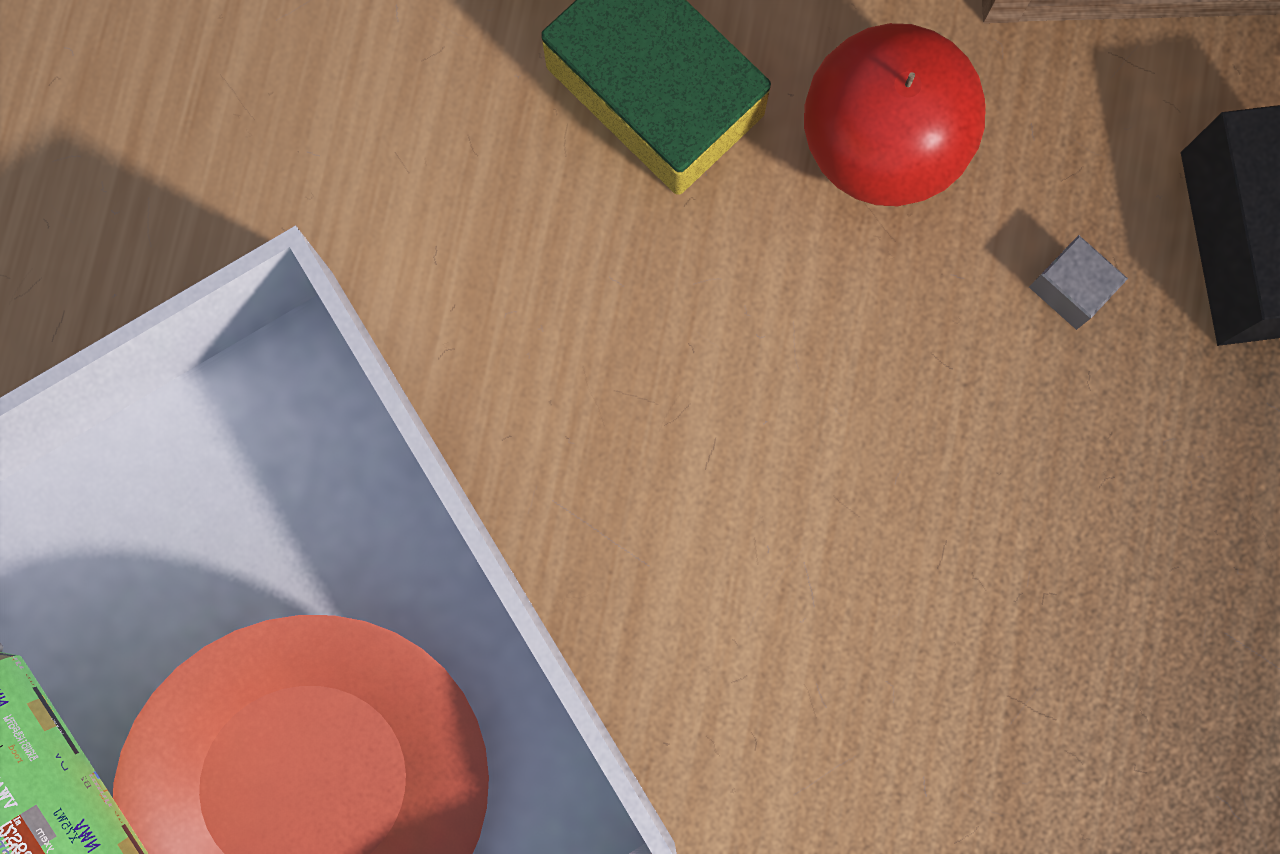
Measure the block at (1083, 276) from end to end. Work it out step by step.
Actual size ~ 3.0 cm
Endpoints: (1054, 308), (1102, 257)
Size in the image = sqrt((1102 - 1054)**2 + (308 - 257)**2) = 70 px
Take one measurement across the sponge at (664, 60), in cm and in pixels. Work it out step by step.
Actual size ~ 6.5 cm
Endpoints: (604, 123), (705, 19)
Size in the image = sqrt((705 - 604)**2 + (123 - 19)**2) = 145 px
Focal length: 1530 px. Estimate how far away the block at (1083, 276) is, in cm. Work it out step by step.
Depth = focal length * actual size / size in the image = 1530 * 3.0 / 70 = 65.6 cm
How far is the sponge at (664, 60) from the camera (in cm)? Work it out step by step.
Depth = focal length * actual size / size in the image = 1530 * 6.5 / 145 = 68.6 cm
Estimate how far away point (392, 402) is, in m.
0.620
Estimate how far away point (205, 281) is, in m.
0.628
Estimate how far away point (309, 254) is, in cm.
63.0
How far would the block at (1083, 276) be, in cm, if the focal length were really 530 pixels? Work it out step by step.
Depth = focal length * actual size / size in the image = 530 * 3.0 / 70 = 22.7 cm
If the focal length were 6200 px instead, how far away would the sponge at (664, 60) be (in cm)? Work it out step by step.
Depth = focal length * actual size / size in the image = 6200 * 6.5 / 145 = 277.9 cm
